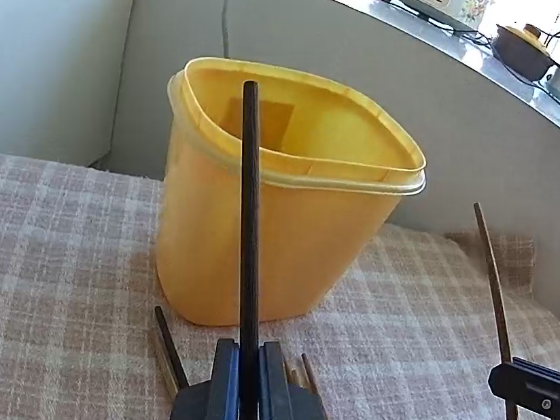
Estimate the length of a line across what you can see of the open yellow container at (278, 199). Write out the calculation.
Physical span ~ 17.1 cm
Edges: (282, 319), (301, 72)
Span in the image = sqrt((301 - 282)**2 + (319 - 72)**2) = 248 px
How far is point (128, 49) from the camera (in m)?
0.498
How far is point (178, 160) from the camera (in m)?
0.207
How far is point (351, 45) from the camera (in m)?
0.393
